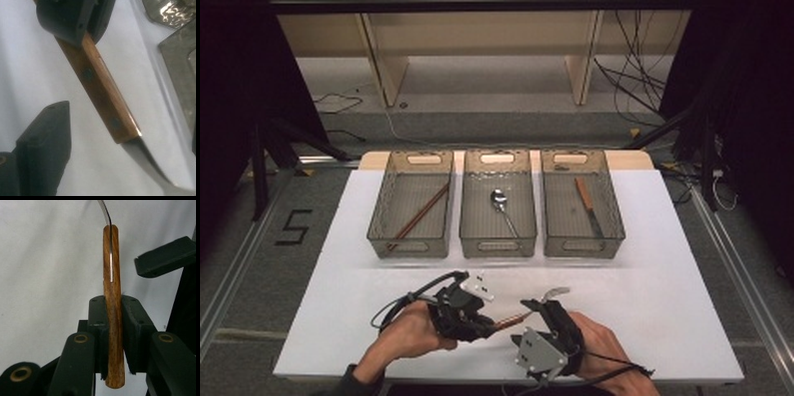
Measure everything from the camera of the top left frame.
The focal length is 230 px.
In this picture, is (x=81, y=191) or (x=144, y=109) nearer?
(x=81, y=191)

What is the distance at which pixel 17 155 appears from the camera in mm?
67

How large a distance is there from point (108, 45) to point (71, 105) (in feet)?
0.279

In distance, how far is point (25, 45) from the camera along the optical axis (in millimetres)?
167

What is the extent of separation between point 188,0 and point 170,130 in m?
0.160

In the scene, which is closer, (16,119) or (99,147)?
(16,119)

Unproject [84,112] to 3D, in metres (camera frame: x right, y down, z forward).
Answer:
(-0.010, 0.011, 0.176)

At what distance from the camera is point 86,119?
0.175 metres

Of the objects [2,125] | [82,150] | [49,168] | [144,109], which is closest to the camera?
[49,168]

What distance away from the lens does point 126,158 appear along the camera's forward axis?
184 mm

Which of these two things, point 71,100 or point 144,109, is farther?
point 144,109

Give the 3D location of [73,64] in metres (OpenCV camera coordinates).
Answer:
(-0.012, -0.016, 0.110)

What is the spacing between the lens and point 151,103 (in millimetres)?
232

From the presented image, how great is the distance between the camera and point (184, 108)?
0.255 metres

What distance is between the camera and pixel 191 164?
233 mm

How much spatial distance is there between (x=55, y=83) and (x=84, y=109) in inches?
1.17

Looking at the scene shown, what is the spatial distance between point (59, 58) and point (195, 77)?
150 millimetres

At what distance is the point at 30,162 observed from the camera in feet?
0.217

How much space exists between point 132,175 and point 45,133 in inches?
5.02

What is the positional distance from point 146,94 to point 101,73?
135 mm

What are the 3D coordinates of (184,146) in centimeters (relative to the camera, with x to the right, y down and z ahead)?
(9.5, 5.3, 23.8)

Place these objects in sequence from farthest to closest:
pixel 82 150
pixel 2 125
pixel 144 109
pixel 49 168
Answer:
pixel 144 109
pixel 82 150
pixel 2 125
pixel 49 168

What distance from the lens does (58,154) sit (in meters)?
0.081
